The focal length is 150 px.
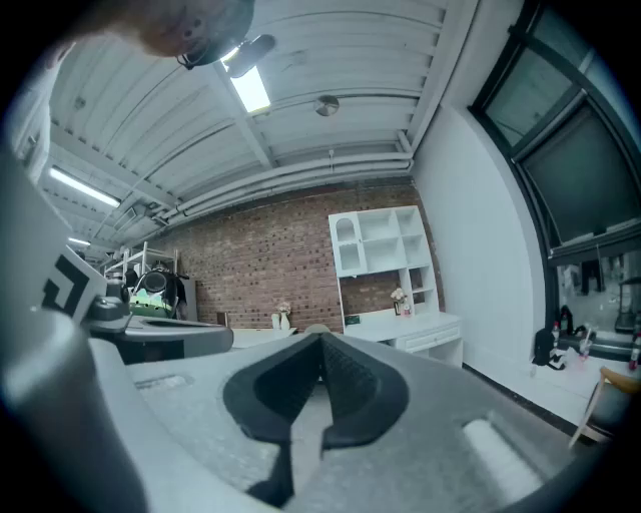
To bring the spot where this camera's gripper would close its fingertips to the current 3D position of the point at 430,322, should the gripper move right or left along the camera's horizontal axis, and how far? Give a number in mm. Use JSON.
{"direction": "right", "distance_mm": 957}

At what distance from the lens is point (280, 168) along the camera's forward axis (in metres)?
1.63

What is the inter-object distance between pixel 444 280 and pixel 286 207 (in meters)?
2.28

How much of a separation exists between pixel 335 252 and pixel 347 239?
7.85 inches

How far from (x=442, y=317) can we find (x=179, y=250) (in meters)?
3.89

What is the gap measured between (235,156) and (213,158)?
1.026 ft

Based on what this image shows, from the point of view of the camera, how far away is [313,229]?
1936mm

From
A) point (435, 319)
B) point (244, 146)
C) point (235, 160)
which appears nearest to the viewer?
point (435, 319)

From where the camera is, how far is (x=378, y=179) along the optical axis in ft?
6.49

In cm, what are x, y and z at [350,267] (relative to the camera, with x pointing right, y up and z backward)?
(29.7, -12.3, -151.5)

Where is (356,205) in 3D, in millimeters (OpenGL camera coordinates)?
(470, 653, -1932)

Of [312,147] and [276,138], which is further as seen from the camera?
[312,147]

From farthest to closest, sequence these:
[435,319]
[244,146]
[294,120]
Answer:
1. [244,146]
2. [294,120]
3. [435,319]

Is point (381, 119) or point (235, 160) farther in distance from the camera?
point (235, 160)

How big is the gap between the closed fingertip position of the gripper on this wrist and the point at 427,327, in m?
1.34

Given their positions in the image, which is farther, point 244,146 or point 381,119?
point 244,146

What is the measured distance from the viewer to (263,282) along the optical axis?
188.3 cm

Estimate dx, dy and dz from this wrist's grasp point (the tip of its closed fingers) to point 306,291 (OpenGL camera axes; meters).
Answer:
(-0.160, -0.386, -1.694)

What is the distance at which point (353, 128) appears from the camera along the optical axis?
154.1 centimetres

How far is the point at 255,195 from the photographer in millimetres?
2116

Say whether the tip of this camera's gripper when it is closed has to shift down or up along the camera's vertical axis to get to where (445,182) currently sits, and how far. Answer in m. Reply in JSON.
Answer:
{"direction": "up", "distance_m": 0.851}

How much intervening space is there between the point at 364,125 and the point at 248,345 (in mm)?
2705

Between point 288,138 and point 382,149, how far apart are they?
4.249ft

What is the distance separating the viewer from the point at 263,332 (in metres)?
1.60

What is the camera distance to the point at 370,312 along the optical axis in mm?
1659

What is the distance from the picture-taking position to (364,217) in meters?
1.68

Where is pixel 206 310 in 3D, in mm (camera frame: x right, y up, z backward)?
(-1726, -837, -1905)
